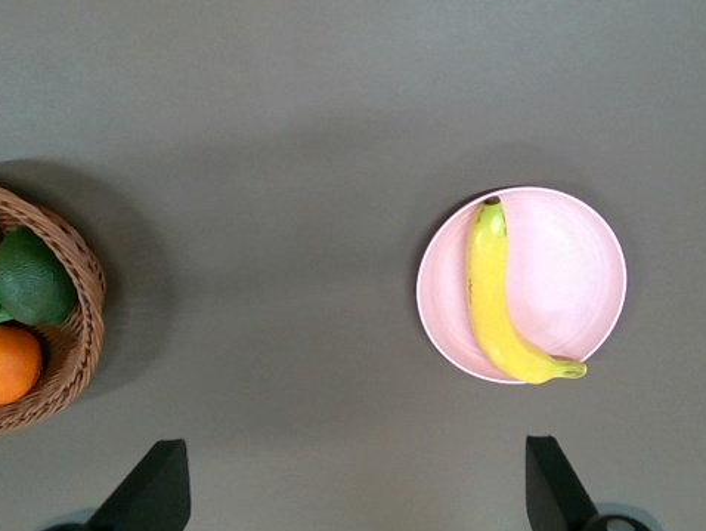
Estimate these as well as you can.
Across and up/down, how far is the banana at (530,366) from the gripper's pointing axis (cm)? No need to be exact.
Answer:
14 cm to the right and 10 cm down
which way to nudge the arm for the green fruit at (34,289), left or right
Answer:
Left
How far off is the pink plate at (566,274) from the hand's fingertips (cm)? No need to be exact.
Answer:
43 cm
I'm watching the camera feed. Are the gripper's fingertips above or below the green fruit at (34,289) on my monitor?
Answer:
Below
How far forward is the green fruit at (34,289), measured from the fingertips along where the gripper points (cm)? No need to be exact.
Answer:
32 cm
